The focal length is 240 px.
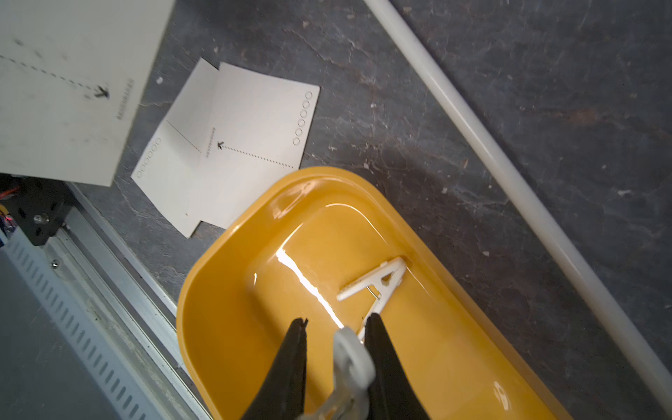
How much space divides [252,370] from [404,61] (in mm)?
262

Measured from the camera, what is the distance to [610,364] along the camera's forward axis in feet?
0.53

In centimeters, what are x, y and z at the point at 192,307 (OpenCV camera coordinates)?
(-9.5, 6.7, 16.1)

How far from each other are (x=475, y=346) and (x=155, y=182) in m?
0.33

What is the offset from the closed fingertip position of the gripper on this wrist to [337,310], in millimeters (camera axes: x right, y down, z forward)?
(5, 34, 105)

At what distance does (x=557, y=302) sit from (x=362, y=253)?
142 mm

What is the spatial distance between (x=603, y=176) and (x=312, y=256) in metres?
0.22

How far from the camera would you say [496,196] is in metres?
0.18

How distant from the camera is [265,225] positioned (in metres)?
0.17

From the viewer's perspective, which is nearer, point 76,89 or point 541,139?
point 76,89

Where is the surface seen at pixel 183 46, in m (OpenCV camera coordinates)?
(-0.157, -0.155, 0.249)

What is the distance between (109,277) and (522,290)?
1.308 ft

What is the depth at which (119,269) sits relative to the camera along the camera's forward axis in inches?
10.17

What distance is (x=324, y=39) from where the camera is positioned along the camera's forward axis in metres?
0.21

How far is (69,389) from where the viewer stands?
26.4 centimetres

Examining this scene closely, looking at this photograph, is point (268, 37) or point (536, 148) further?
point (268, 37)

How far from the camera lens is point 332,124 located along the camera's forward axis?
21.0cm

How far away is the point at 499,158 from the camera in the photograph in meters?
0.17

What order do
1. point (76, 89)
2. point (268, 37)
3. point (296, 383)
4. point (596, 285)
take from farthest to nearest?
point (268, 37) → point (596, 285) → point (76, 89) → point (296, 383)

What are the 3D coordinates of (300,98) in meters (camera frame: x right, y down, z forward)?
(-0.028, -0.091, 0.217)

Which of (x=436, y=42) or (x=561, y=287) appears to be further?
(x=436, y=42)

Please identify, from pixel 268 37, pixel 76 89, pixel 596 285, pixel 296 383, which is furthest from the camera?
pixel 268 37

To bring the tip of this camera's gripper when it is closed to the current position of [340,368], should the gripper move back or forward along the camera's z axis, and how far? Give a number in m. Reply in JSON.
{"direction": "back", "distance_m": 0.017}

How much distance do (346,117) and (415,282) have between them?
14.2 cm

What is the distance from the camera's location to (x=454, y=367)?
0.18m

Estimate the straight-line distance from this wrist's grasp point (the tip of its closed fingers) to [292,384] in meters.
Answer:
0.03

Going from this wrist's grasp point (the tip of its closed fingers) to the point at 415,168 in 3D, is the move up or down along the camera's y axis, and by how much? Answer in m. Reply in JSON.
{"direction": "up", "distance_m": 0.077}
